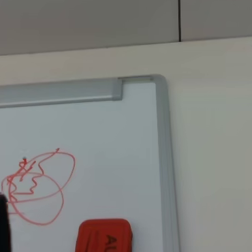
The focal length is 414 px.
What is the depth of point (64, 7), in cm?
65.8
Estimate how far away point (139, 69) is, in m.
0.665
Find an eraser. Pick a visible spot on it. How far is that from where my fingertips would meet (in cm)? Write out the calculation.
Where the fingertips would meet: at (149, 208), depth ≈ 12.0 cm
Eraser: at (104, 244), depth ≈ 43.4 cm
Forward = object depth - fingertip depth = 43.4 - 12.0 = 31.4 cm
Right of the fingertips ≈ -4.0 cm
Down from the fingertips ≈ 11.4 cm
Distance = √(forward² + right² + down²) = √(31.4² + (-4.0)² + 11.4²) = 33.6 cm
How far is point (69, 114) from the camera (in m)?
0.599
